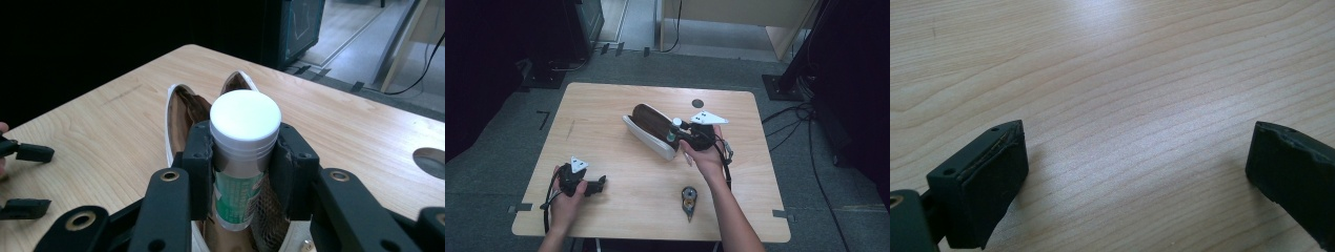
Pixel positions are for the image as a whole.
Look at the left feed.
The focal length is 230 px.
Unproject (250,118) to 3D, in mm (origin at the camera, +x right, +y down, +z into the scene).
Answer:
(10, -3, 83)

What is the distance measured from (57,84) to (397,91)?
170.8 centimetres

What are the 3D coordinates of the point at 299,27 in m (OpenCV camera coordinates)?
(0.514, -0.648, 1.503)

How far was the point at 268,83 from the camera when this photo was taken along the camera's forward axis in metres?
0.428

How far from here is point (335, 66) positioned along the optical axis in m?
1.629

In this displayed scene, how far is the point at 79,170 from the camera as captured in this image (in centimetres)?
31.6

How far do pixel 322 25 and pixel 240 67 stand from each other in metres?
2.092

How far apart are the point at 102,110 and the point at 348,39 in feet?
6.890

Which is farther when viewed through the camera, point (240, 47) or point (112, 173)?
point (240, 47)

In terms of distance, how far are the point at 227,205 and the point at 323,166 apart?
0.205 m

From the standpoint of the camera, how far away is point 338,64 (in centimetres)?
164.0

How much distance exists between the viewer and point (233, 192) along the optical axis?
0.101 metres

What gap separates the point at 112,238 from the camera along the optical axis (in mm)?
60

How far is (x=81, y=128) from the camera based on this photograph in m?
0.384

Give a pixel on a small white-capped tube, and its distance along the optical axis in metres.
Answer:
(241, 152), 0.081 metres

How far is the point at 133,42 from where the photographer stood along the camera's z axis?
0.971 m

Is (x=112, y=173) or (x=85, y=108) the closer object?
(x=112, y=173)
